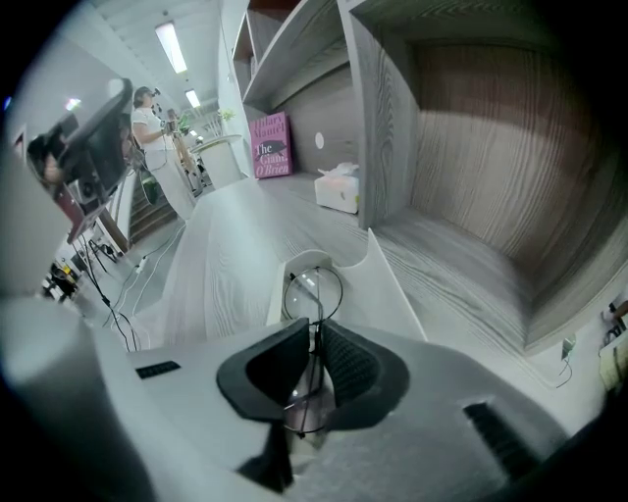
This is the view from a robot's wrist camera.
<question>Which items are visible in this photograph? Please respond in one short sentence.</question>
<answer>The photograph shows a pair of glasses in a gripper, a pink book, a white tissue box, a wooden shelving unit, a monitor, cables and a person in the background.</answer>
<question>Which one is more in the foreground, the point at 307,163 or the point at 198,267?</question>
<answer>The point at 198,267</answer>
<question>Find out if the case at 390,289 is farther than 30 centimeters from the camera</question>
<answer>No</answer>
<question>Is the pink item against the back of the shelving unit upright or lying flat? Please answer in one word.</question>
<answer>Upright</answer>
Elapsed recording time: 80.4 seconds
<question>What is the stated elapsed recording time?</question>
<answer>80.4 seconds</answer>
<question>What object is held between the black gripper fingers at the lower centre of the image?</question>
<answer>A pair of glasses</answer>
